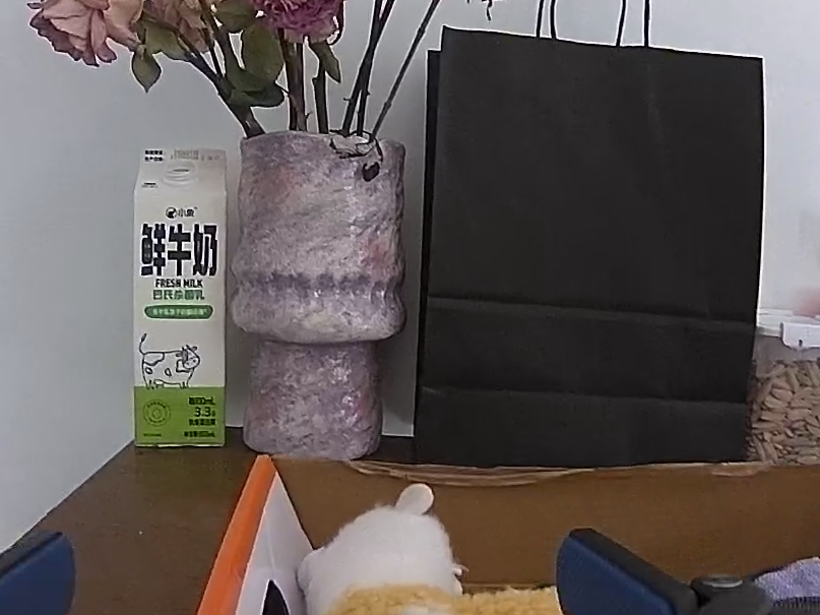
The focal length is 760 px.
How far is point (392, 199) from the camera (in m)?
0.537
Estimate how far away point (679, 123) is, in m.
0.490
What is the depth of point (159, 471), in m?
0.532
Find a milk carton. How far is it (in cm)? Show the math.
Position in the image: (179, 331)
Edge pixels: (179, 149), (179, 445)
Size in the image = 445 - 149 = 296 px
Actual size ~ 23.0 cm
Depth = focal length * actual size / size in the image = 760 * 23.0 / 296 = 59.1 cm
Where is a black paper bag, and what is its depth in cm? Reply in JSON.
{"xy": [590, 180], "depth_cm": 50.9}
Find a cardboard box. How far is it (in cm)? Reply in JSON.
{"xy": [743, 519], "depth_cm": 34.1}
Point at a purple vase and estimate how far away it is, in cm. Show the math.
Position in the image: (320, 267)
Edge pixels: (233, 295), (400, 295)
Size in the image = 400 - 233 = 167 px
Actual size ~ 12.2 cm
Depth = focal length * actual size / size in the image = 760 * 12.2 / 167 = 55.5 cm
